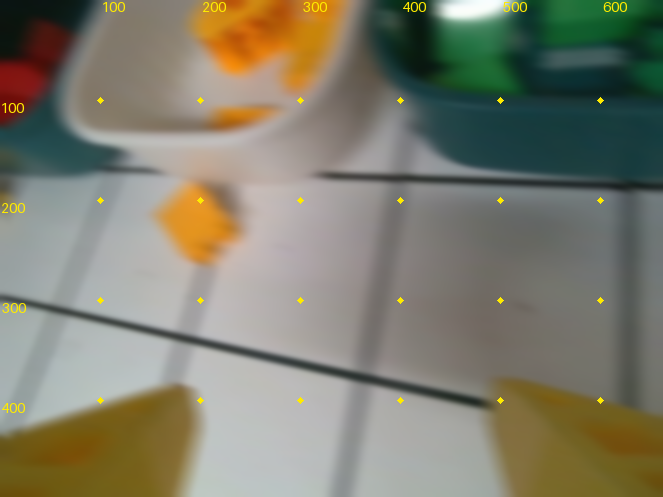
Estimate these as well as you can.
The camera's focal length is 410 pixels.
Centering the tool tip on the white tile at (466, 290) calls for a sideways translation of 2.3 in to the right.
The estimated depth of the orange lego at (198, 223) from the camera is 8.7 in.
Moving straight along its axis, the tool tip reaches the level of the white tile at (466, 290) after 3.4 in.
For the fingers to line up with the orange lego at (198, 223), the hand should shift 2.9 in to the left.
